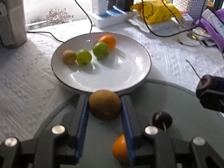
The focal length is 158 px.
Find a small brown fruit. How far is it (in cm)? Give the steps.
Pixel: (104, 104)
Endpoints: (104, 89), (104, 121)
Apparent span = 121 - 89 = 32 px
Real span ≈ 2.3 cm
Distance from the camera = focal length × real span / apparent span = 158 × 2.3 / 32 = 11.4 cm
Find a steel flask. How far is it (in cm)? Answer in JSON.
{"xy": [10, 13], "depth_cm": 28.5}
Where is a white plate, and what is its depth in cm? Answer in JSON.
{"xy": [129, 75], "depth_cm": 27.5}
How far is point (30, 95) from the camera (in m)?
0.24
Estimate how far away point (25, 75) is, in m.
0.28
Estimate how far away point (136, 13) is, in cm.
45.0
